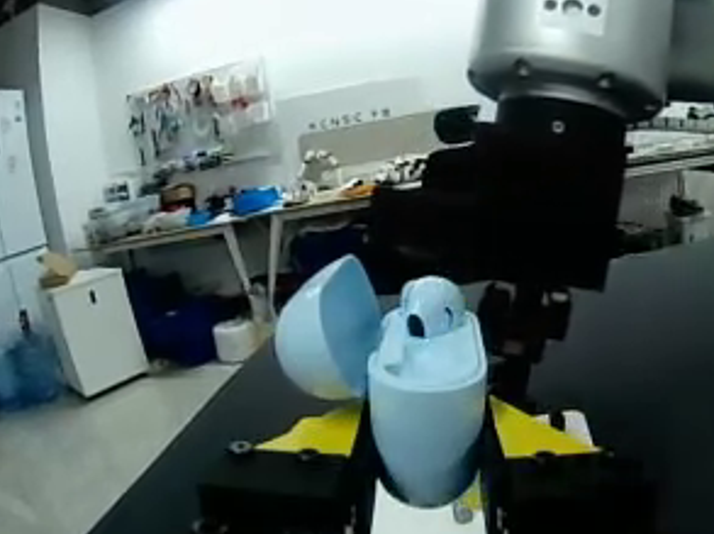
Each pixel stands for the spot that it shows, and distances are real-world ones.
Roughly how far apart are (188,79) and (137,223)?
1.033 meters

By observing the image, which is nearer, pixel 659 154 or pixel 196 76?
pixel 659 154

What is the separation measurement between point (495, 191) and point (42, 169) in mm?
3706

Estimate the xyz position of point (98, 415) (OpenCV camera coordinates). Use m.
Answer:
(-1.316, 0.768, 2.295)

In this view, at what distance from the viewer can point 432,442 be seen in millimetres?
93

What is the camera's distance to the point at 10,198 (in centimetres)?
280.1

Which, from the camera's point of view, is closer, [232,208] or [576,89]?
[576,89]

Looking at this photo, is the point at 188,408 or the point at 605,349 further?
the point at 188,408

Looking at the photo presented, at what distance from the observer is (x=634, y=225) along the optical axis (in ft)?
9.189

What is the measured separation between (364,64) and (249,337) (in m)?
1.764

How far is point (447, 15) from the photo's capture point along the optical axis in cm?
283.8

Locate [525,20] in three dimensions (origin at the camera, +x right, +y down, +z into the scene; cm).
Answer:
(6.6, -9.9, 18.2)

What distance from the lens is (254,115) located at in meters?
3.191

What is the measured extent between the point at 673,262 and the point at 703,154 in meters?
1.802

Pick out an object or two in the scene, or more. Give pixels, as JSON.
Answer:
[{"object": "earbud case", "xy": [425, 381]}]

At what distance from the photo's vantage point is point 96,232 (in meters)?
3.133

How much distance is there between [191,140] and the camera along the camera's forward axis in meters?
3.352

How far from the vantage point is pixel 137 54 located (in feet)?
11.066
